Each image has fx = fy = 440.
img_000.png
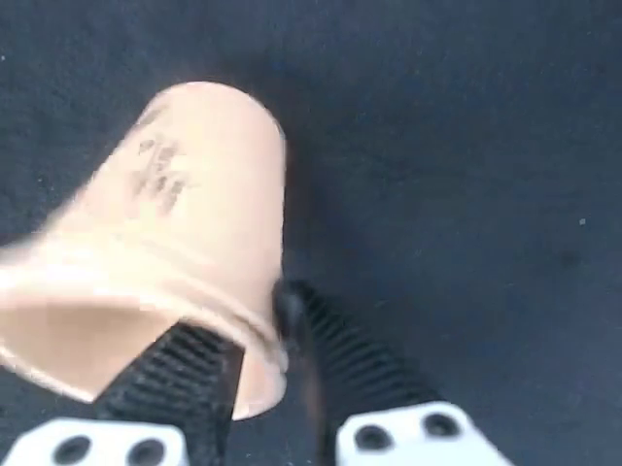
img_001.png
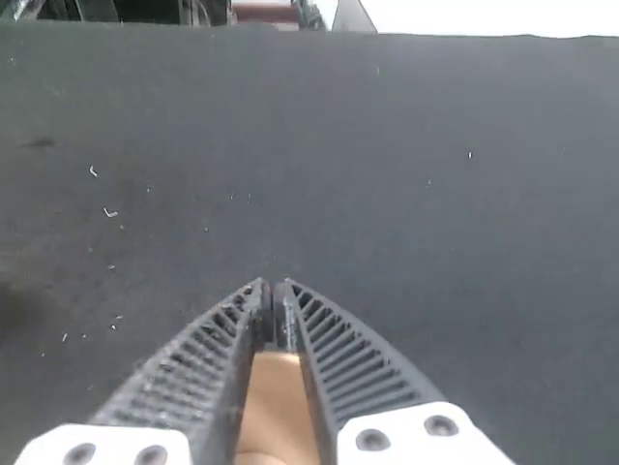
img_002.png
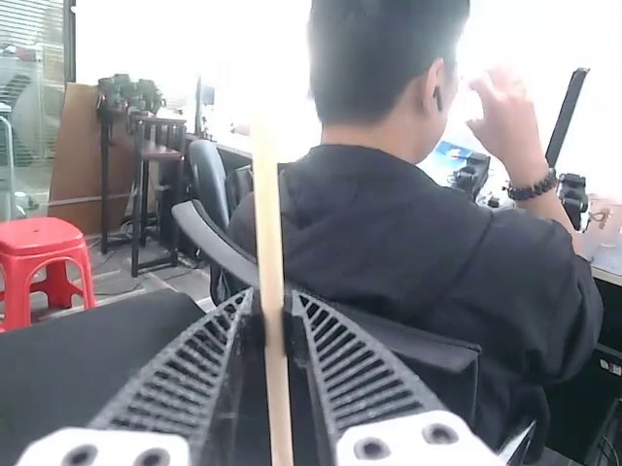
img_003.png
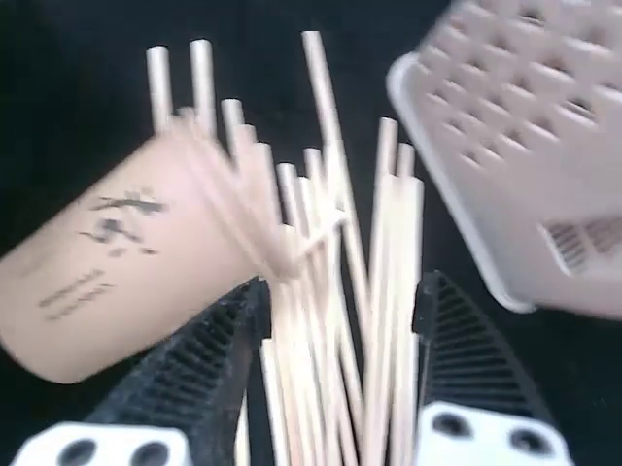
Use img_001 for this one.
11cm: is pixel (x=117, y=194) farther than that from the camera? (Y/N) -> Y
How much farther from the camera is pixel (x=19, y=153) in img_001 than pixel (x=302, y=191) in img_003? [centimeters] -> 4.2cm
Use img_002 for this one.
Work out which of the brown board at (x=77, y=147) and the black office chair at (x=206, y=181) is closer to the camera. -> The black office chair
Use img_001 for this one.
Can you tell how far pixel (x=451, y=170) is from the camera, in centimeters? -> 29.7cm
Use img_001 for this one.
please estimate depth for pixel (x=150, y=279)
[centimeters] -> 22.7cm
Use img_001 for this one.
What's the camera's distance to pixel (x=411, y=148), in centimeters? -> 30.3cm
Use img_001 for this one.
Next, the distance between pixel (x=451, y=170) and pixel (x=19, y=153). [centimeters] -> 26.9cm
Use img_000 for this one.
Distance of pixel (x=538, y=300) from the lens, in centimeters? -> 21.9cm
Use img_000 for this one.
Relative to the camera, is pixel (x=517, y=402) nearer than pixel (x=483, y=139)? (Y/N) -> N
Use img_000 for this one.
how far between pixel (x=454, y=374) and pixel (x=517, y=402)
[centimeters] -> 4.3cm
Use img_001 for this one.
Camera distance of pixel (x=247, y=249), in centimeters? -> 24.4cm
